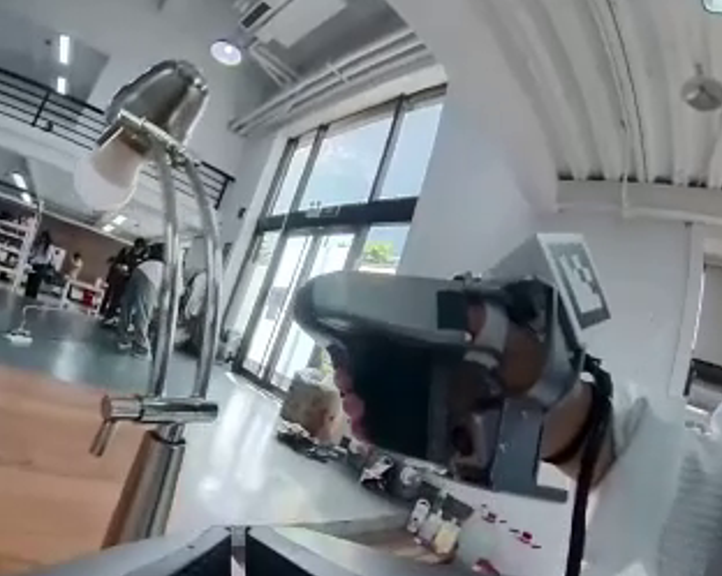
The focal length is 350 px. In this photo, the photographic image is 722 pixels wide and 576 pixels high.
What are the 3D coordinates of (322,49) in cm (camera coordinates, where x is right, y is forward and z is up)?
(-39.5, 550.8, 396.6)

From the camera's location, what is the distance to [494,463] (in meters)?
0.19

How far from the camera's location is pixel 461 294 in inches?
7.32

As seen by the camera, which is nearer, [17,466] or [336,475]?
[17,466]

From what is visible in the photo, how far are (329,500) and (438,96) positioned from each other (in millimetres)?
4942

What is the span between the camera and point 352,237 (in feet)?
15.61

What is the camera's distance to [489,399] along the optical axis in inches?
7.99

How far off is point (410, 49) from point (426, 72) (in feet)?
1.19

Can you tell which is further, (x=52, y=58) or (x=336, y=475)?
(x=52, y=58)

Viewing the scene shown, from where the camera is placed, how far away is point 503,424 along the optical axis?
0.20 meters

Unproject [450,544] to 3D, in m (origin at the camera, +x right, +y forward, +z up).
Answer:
(0.724, 2.076, -1.686)

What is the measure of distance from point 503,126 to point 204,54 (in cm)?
646.7

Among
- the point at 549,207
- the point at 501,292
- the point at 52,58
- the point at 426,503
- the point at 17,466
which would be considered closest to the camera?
the point at 501,292

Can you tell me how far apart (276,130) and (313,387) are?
16.984 ft

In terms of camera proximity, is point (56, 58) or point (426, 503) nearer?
point (426, 503)

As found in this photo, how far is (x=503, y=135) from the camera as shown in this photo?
2226mm

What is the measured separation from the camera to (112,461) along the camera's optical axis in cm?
43.2

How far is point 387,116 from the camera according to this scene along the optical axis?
204.56 inches

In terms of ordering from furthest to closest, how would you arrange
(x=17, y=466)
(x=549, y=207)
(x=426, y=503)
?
(x=549, y=207)
(x=426, y=503)
(x=17, y=466)

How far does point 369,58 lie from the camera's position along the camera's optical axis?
4764mm

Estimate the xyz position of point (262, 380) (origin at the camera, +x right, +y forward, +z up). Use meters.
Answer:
(-1.364, 4.730, -1.314)

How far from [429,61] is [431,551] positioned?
205.76 inches

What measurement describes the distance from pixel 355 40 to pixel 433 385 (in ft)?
20.31
